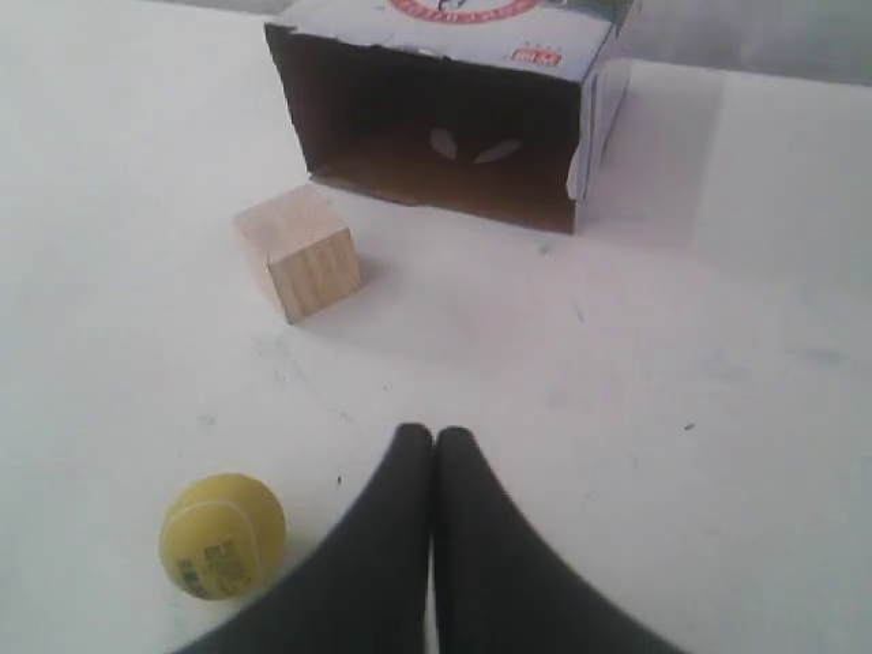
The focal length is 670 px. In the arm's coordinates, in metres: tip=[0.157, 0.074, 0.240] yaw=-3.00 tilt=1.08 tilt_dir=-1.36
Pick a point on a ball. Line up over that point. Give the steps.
Ball: pixel (221, 536)
Going straight down, the gripper lands: below the picture
Error right in the picture ≈ -0.116 m
Error up in the picture ≈ 0.068 m
Picture right, in the arm's axes = (cos(yaw), sin(yaw)) = (cos(-3.00), sin(-3.00)) = (-0.990, -0.141)
Picture up, in the arm's axes = (-sin(yaw), cos(yaw)) = (0.141, -0.990)
Move = error right * picture right + error up * picture up = -0.116 * (-0.990, -0.141) + 0.068 * (0.141, -0.990) = (0.124, -0.051) m
Goal = tip + move = (0.157, 0.074) + (0.124, -0.051) = (0.281, 0.023) m
Distance to move = sqrt(0.124^2 + (-0.051)^2) = 0.134 m
Already lined up (within 0.02 m)? 0.134 >= 0.02, so no
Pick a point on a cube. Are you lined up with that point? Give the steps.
Cube: pixel (297, 251)
Going straight down, the gripper lands: below the picture
Error right in the picture ≈ -0.106 m
Error up in the picture ≈ 0.250 m
Picture right, in the arm's axes = (cos(yaw), sin(yaw)) = (cos(-3.00), sin(-3.00)) = (-0.990, -0.141)
Picture up, in the arm's axes = (-sin(yaw), cos(yaw)) = (0.141, -0.990)
Move = error right * picture right + error up * picture up = -0.106 * (-0.990, -0.141) + 0.250 * (0.141, -0.990) = (0.140, -0.233) m
Goal = tip + move = (0.157, 0.074) + (0.140, -0.233) = (0.297, -0.159) m
Distance to move = sqrt(0.140^2 + (-0.233)^2) = 0.272 m
Lined up (within 0.02 m)? 0.272 >= 0.02, so no
